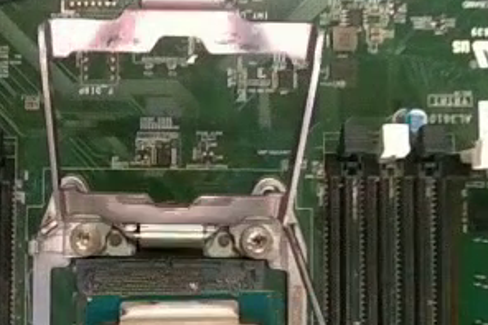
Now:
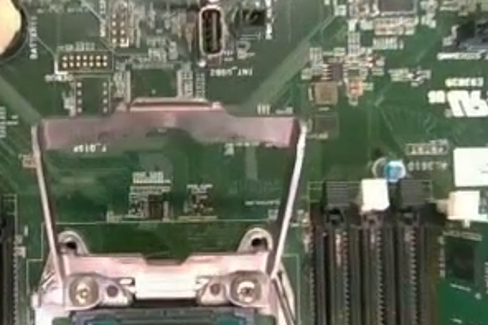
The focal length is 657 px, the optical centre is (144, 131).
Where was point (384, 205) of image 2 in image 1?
[405, 152]
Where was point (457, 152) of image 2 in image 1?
[482, 104]
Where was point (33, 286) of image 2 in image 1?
[32, 233]
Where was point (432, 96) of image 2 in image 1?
[457, 46]
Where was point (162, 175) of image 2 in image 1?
[170, 121]
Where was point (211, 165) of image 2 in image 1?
[223, 111]
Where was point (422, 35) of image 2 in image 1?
out of view
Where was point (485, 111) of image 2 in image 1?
out of view
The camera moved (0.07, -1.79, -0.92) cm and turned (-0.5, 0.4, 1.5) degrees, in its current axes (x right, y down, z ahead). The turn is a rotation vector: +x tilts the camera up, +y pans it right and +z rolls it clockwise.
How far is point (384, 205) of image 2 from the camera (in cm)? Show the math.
In image 1: (405, 152)
Lens distortion: small
Without the rotation = (405, 152) rotated by (0.5, -0.4, -1.5) degrees = (400, 139)
Parallax in y = 139 − 205 = -66 px
Pixels from centre = 139 − 131 = 8 px
Depth = (focal length × move down − pixels from centre × move ahead) / parallax = (657 × (-1.79) − 8 × (-0.92)) / (-66) = (-1176.03 − (-7.36)) / (-66) = -1168.67 / (-66) = 17.7 cm
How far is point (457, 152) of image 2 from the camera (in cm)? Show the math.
In image 1: (482, 104)
Lens distortion: small
Without the rotation = (482, 104) rotated by (0.5, -0.4, -1.5) degrees = (475, 90)
Parallax in y = 90 − 152 = -62 px
Pixels from centre = 90 − 131 = -41 px
Depth = (focal length × move down − pixels from centre × move ahead) / parallax = (657 × (-1.79) − (-41) × (-0.92)) / (-62) = (-1176.03 − 37.72) / (-62) = -1213.75 / (-62) = 19.6 cm
